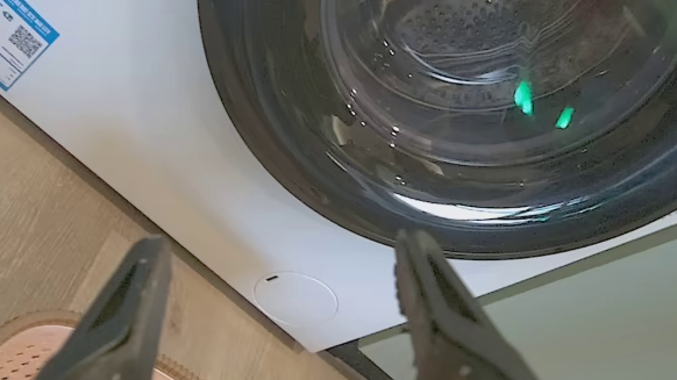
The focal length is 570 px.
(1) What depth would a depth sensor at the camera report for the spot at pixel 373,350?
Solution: That's 831 mm.
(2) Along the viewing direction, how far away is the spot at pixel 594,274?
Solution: Estimated at 679 mm.
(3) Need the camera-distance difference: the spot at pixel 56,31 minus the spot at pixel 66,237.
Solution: Depth difference is -87 mm.
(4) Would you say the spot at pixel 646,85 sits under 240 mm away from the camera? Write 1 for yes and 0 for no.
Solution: 0
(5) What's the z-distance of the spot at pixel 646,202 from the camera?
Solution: About 529 mm.
